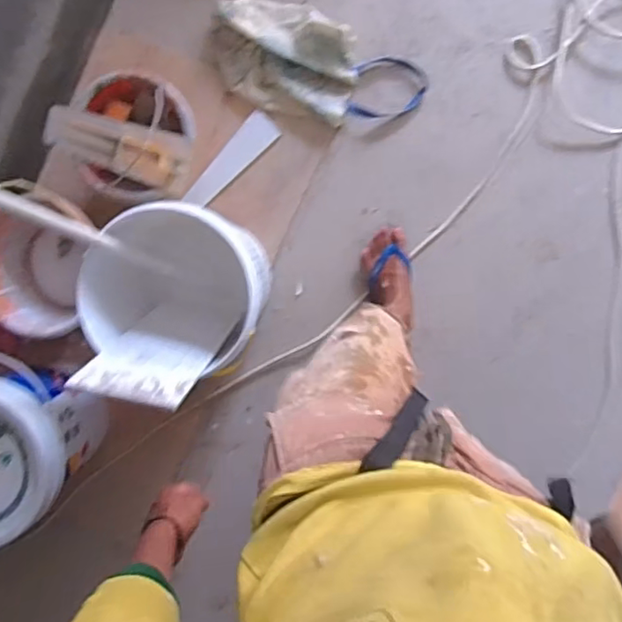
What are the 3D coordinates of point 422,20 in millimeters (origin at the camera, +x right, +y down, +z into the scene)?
(241, -635, 1267)

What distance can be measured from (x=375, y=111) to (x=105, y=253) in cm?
64.8

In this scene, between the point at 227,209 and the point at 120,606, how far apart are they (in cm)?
98.1

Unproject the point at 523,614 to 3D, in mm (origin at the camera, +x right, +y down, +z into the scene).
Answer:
(112, 159, 326)

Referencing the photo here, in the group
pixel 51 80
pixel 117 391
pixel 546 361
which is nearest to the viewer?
pixel 117 391

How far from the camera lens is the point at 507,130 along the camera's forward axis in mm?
1280

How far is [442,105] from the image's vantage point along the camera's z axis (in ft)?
4.23

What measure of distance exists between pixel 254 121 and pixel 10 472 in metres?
0.86

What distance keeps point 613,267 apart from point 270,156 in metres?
0.79

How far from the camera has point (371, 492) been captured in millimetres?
483

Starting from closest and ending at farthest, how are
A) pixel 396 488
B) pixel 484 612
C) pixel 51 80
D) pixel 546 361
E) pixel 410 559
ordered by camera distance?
pixel 484 612 → pixel 410 559 → pixel 396 488 → pixel 51 80 → pixel 546 361

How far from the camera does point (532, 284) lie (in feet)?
4.41

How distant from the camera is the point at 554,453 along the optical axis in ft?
4.52

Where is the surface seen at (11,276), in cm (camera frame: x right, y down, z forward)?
(-64.8, -7.9, 126.6)

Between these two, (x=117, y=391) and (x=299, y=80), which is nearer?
(x=117, y=391)

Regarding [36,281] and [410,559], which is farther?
[36,281]

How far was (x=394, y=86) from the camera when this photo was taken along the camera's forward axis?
1269mm

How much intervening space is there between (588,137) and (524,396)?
582mm

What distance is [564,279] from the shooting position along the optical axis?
52.09 inches

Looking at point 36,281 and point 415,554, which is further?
point 36,281

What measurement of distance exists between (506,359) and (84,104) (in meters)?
1.07

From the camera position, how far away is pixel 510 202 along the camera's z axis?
1310 mm

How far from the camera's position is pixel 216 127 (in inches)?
51.86
